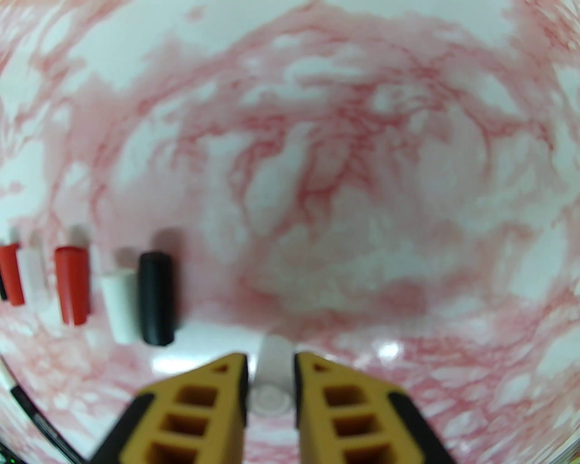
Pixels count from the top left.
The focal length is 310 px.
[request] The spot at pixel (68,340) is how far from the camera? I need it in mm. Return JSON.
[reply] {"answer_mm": 133}
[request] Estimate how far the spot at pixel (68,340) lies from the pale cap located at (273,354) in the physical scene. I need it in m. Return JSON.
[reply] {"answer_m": 0.125}
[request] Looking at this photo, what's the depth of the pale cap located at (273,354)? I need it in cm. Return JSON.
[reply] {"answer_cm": 10.2}
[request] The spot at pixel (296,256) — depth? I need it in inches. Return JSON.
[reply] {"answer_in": 4.4}
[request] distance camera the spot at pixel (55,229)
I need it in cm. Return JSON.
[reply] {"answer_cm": 12.7}
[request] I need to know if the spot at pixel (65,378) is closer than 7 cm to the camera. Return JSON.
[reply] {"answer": false}
